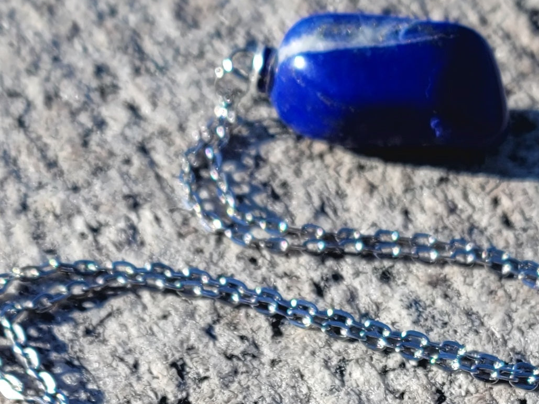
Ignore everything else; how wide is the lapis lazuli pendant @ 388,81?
1.7 centimetres
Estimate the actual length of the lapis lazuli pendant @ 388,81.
3.2 centimetres
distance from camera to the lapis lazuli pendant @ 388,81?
16.1 centimetres
